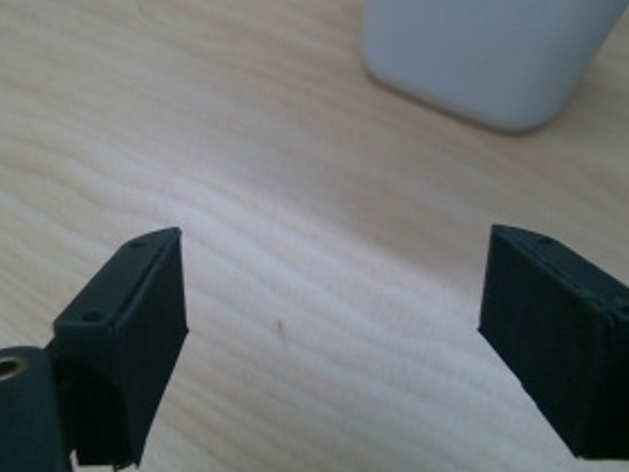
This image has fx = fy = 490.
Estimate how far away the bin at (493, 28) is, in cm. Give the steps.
True span ≈ 10.1 cm
Edge pixels: (362, 46), (600, 46)
Span in pixels = 600 - 362 = 238 px
Depth = focal length × true span / span in pixels = 490 × 10.1 / 238 = 20.8 cm
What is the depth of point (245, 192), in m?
0.212
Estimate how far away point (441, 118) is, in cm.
23.9
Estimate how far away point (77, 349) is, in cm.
6.6
